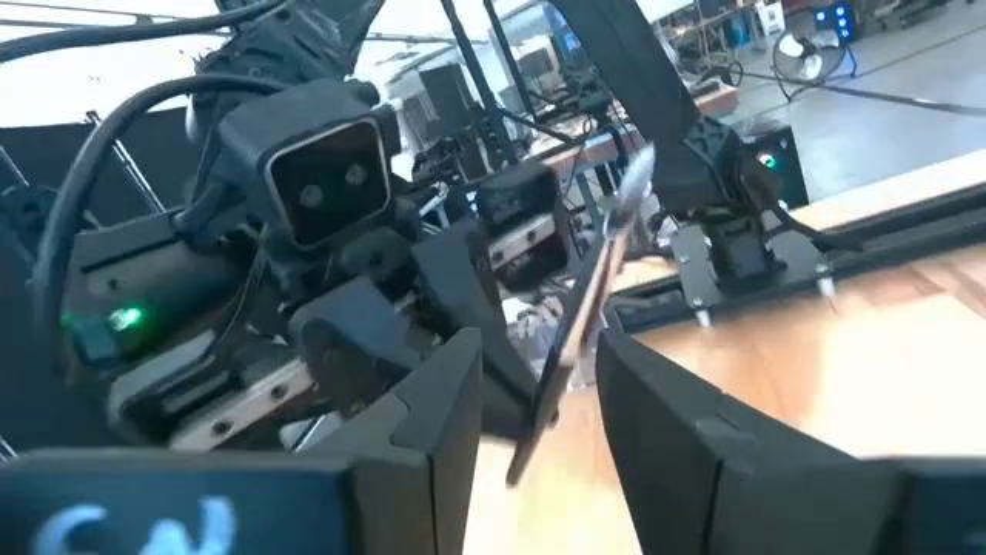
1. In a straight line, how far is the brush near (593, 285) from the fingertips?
~0.045 metres
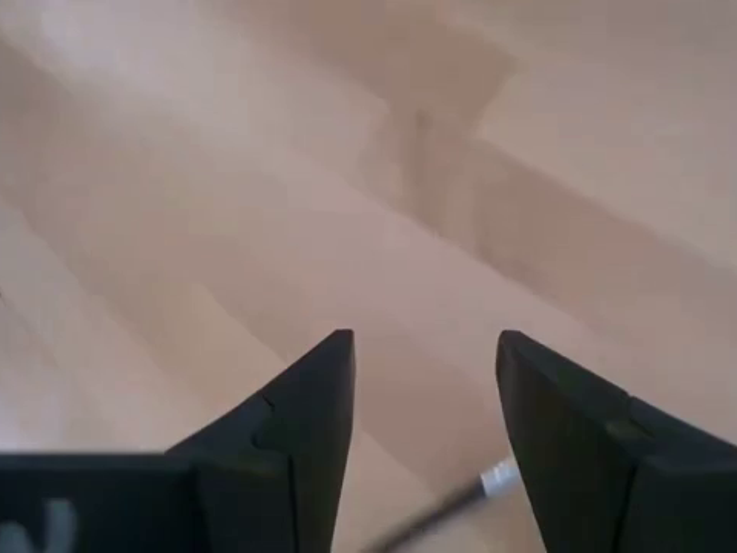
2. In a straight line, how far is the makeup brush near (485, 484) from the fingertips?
~0.117 metres
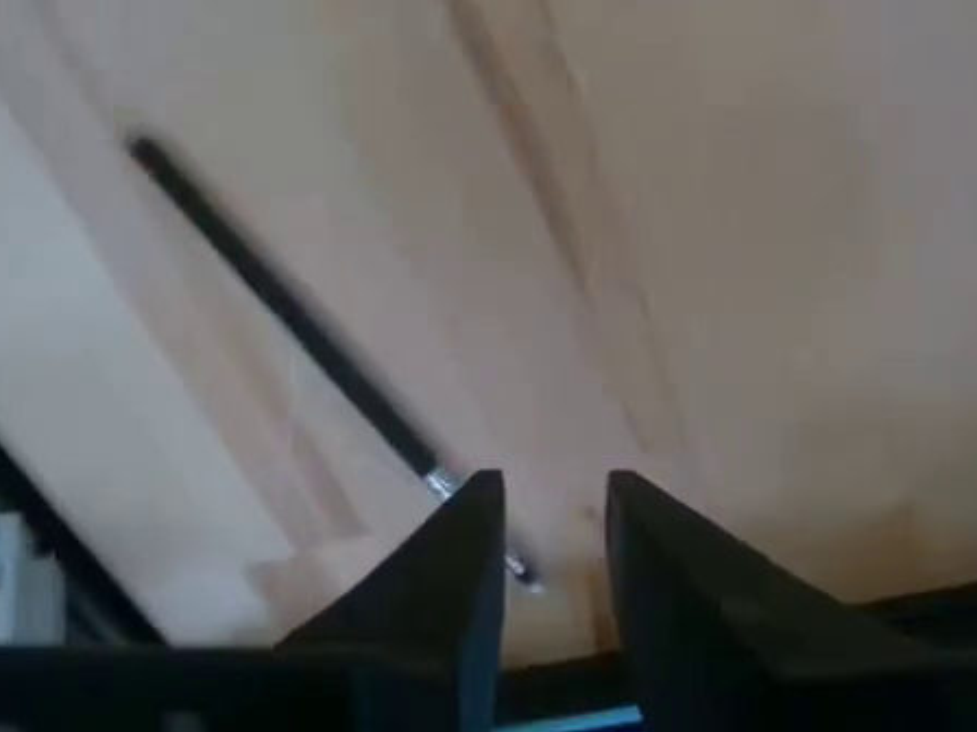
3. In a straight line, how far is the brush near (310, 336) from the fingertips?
~0.099 metres
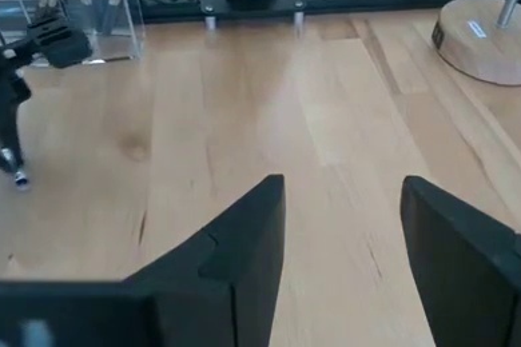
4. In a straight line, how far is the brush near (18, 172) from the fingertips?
~0.336 metres
